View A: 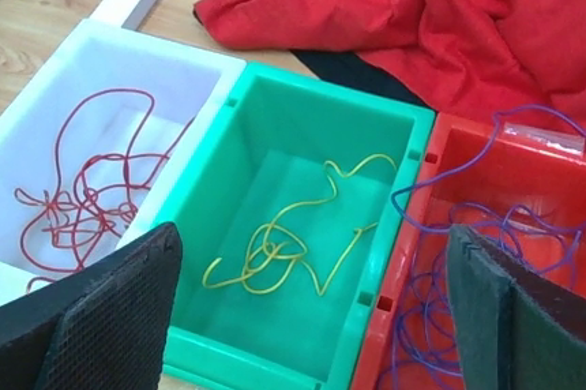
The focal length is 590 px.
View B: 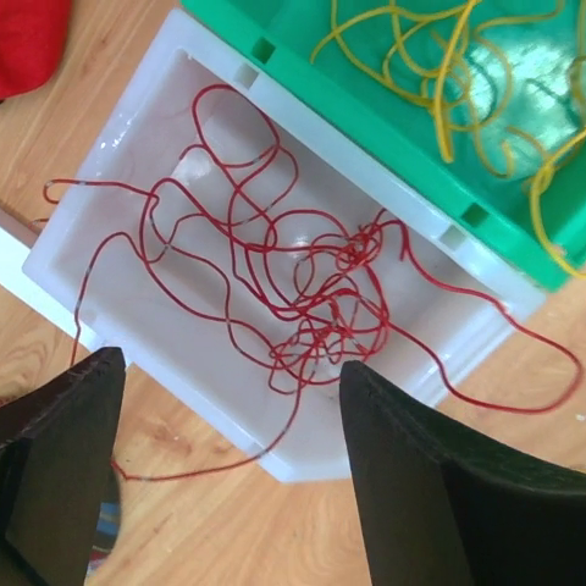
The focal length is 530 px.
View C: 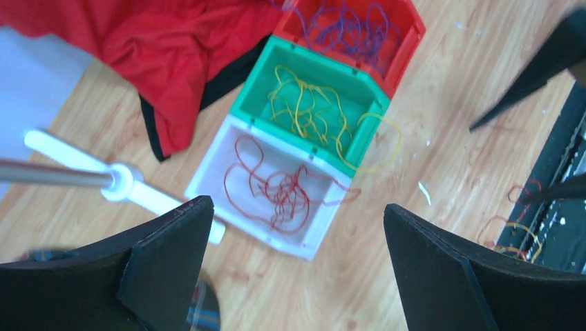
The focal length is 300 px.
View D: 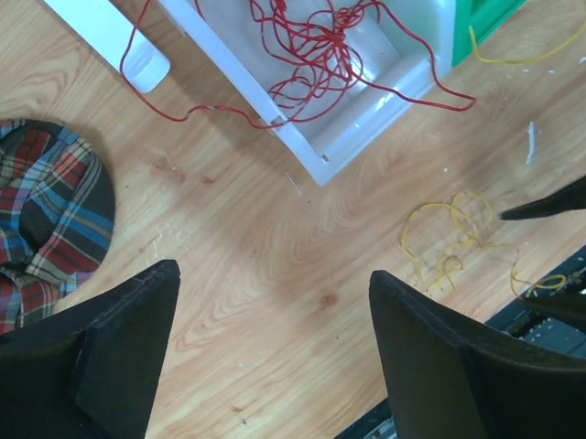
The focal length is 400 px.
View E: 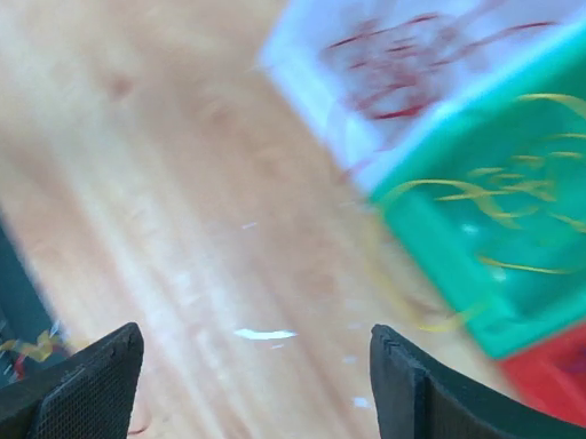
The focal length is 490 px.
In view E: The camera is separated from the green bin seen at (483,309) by 0.273 meters.
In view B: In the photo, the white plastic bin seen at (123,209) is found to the left of the gripper.
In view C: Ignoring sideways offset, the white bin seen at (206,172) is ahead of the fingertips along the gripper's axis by 0.157 meters.
